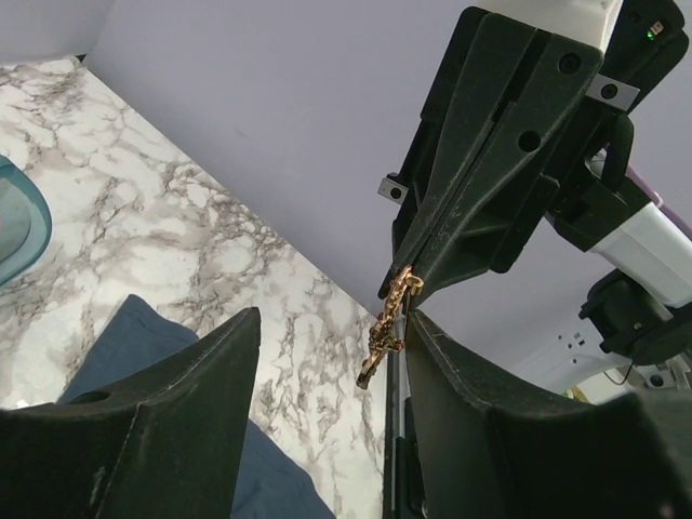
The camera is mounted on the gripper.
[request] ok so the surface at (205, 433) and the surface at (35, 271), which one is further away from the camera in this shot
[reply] surface at (35, 271)
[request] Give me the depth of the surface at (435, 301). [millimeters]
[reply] 878
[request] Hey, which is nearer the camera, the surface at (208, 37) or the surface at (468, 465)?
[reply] surface at (468, 465)
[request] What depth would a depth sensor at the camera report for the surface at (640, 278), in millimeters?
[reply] 376
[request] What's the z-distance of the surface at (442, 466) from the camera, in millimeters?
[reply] 89
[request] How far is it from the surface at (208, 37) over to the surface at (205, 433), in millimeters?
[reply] 725
